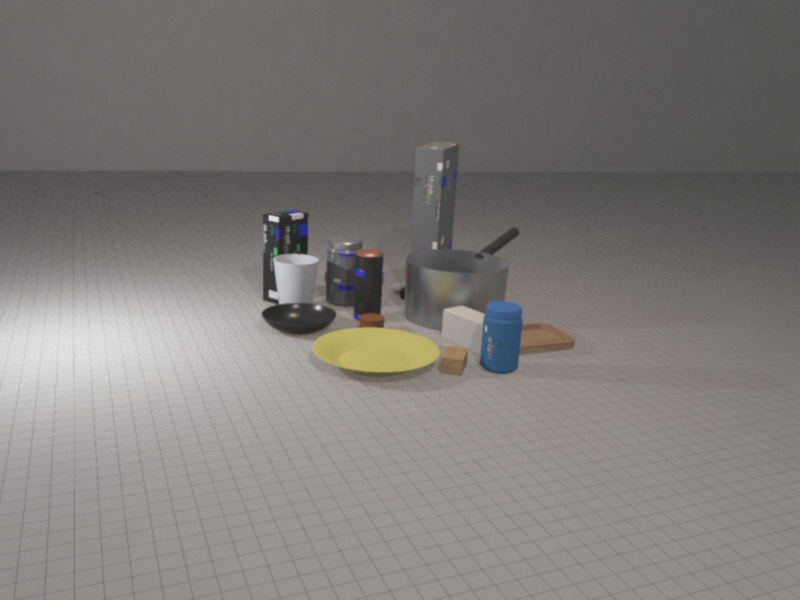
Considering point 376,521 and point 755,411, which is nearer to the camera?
point 376,521

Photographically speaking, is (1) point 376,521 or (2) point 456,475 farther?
(2) point 456,475

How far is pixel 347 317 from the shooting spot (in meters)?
1.43

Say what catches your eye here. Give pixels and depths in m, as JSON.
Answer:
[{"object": "bowl", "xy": [298, 317], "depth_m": 1.388}, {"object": "box", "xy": [434, 196], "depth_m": 1.507}]

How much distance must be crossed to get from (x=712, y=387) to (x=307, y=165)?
107.82 inches

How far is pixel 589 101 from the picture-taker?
4.14m

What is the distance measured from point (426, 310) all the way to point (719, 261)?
3.688 ft

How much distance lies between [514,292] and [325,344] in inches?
23.24

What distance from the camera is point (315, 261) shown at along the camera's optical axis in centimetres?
144.5

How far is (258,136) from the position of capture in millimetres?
3489

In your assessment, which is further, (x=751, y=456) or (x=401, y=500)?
(x=751, y=456)

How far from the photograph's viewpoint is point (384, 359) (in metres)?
1.21

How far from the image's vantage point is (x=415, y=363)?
119.5 cm

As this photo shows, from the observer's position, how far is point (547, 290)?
5.573 ft

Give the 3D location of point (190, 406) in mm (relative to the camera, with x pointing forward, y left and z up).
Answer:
(1014, 287, -146)

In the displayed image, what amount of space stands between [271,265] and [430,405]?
557mm

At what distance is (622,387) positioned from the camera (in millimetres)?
1159

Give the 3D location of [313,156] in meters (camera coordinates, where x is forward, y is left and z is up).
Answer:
(3.619, 0.423, 0.702)
